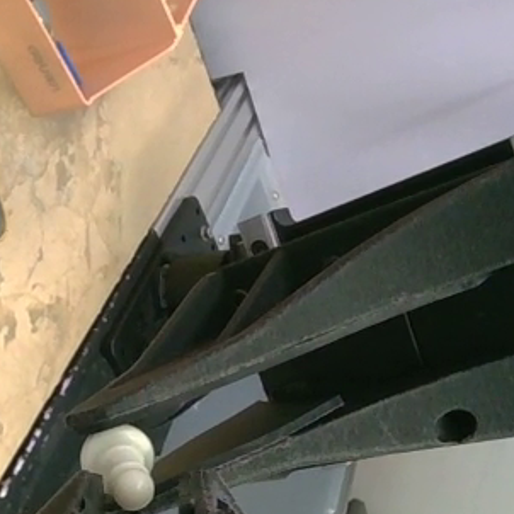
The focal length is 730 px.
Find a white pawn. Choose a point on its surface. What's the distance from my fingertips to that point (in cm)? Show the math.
Where the fingertips would meet: pixel (151, 486), depth ≈ 14.8 cm
White pawn: pixel (116, 456), depth ≈ 15.0 cm
Ahead = object depth - fingertip depth = 15.0 - 14.8 = 0.2 cm
Right of the fingertips ≈ -0.7 cm
Down from the fingertips ≈ -0.6 cm
Total distance = √(ahead² + right² + down²) = √(0.2² + (-0.7)² + (-0.6)²) = 0.9 cm
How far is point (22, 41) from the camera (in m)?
0.434
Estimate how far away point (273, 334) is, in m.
0.160
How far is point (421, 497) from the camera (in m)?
2.585
